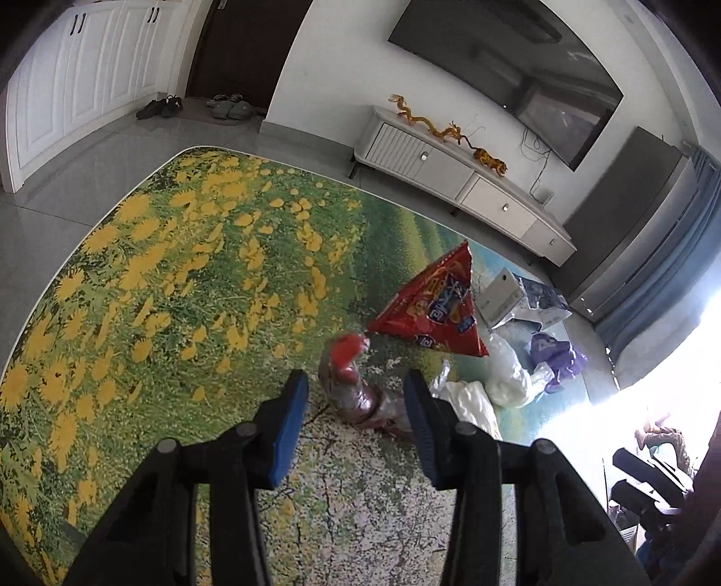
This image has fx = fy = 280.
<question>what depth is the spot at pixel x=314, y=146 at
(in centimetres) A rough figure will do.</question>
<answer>149 centimetres</answer>
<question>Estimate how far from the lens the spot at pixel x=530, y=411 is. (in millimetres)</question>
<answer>203 millimetres</answer>
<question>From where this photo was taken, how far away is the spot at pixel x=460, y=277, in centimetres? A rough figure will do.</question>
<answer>18 centimetres</answer>
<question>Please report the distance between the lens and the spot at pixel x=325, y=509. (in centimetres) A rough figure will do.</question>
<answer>11 centimetres</answer>
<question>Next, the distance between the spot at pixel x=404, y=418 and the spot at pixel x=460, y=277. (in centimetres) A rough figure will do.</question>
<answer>10 centimetres</answer>
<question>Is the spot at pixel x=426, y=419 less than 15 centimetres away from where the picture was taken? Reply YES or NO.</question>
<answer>YES</answer>
